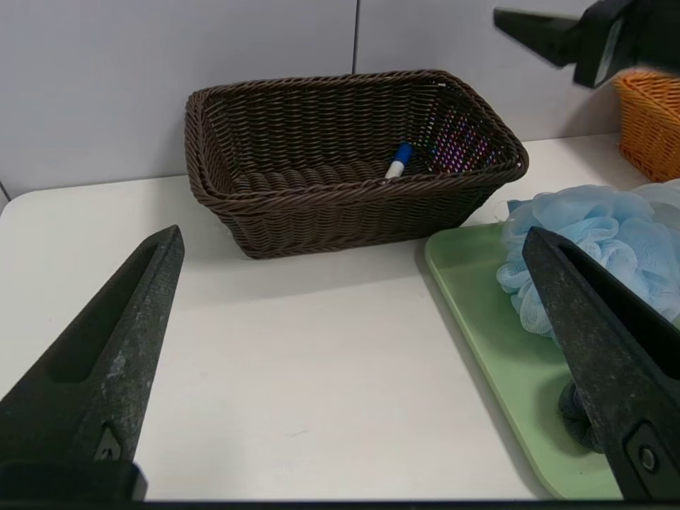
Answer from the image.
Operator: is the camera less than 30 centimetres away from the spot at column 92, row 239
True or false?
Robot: False.
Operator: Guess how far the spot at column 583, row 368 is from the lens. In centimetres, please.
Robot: 9.8 centimetres.
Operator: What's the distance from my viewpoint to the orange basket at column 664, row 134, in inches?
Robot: 20.6 inches.
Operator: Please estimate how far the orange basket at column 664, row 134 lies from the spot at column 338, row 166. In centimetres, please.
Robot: 36.2 centimetres.
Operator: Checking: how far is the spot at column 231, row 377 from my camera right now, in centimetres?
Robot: 35.2 centimetres.
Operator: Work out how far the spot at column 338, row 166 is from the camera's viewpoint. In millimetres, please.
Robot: 547 millimetres.
